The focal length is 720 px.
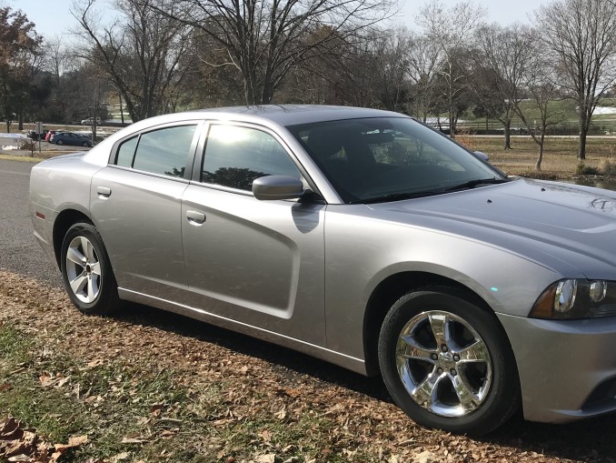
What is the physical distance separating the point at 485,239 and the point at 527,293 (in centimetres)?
33

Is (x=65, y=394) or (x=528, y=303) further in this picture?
(x=65, y=394)

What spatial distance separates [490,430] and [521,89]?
5137 cm

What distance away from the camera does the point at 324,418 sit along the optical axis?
3.59m

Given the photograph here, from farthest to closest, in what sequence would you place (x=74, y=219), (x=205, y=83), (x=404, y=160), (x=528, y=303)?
(x=205, y=83), (x=74, y=219), (x=404, y=160), (x=528, y=303)

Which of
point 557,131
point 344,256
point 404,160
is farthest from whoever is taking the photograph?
point 557,131

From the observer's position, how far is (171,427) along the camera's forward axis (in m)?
3.55

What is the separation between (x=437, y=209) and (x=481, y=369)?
85cm

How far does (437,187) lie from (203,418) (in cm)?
180

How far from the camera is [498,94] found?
51952 mm

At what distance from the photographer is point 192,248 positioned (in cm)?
450

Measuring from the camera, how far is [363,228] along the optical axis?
360cm

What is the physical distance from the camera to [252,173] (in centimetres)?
434

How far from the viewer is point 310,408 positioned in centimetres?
372

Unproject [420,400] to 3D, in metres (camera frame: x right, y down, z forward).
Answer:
(0.54, 0.81, 3.43)

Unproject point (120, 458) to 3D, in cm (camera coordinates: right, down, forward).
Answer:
(-81, 98, 323)

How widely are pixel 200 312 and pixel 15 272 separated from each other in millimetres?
3300

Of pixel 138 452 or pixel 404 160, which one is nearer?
pixel 138 452

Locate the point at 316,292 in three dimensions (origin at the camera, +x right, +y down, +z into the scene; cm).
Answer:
(5, 32, 379)

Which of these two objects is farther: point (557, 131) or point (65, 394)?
point (557, 131)

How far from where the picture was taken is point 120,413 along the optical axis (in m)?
3.73

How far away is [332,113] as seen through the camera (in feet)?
15.5

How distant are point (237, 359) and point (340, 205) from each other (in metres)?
1.32
